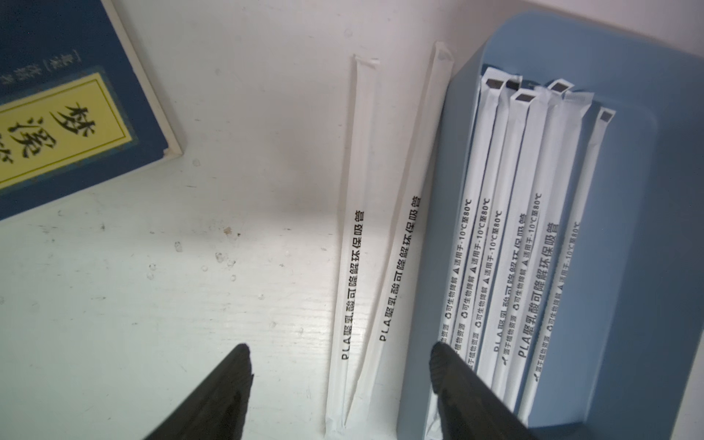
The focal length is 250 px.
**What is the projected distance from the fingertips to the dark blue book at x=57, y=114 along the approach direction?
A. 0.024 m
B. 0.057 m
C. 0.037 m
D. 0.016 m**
B.

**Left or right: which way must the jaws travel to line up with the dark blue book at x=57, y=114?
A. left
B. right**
A.

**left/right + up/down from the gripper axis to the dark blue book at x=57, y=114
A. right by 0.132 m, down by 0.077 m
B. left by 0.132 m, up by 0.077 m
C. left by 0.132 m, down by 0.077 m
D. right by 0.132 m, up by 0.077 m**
B.

